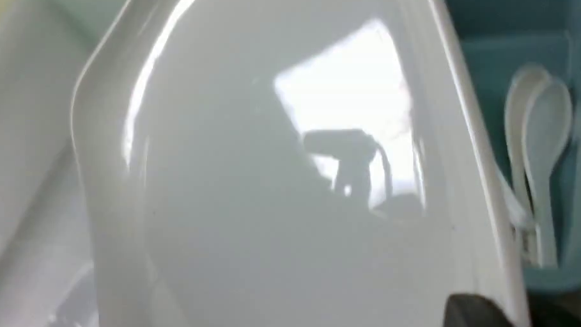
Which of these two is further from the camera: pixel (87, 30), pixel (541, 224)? Pixel (87, 30).
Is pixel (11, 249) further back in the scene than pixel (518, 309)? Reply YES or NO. YES.
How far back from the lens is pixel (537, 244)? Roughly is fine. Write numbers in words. Forty-four centimetres.
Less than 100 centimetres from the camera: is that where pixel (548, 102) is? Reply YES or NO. YES.
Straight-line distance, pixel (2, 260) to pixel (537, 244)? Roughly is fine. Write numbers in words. Fifty-nine centimetres.
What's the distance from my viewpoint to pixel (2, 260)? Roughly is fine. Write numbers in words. Sixty-nine centimetres.
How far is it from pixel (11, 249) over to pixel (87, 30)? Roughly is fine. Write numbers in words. Twenty-nine centimetres.
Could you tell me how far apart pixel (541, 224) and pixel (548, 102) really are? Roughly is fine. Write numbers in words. Eleven centimetres.
